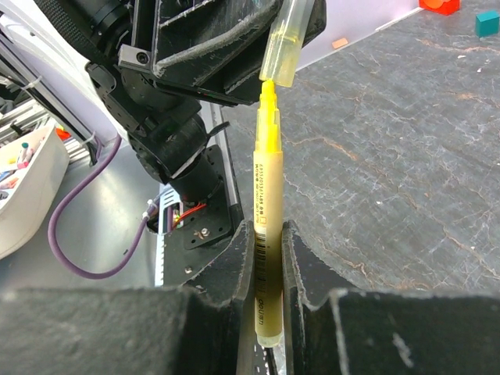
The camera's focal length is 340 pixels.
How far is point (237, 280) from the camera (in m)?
0.08
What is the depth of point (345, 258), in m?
0.35
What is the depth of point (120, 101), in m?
0.30
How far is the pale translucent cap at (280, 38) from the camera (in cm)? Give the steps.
Actual size ≈ 1.2 cm
Opposite edges: (268, 35), (302, 44)
Size in pixels = sqrt((302 - 268)^2 + (44 - 35)^2) = 35 px
Distance from the camera = focal length * actual size / size in pixels = 340 * 1.2 / 35 = 11.7 cm
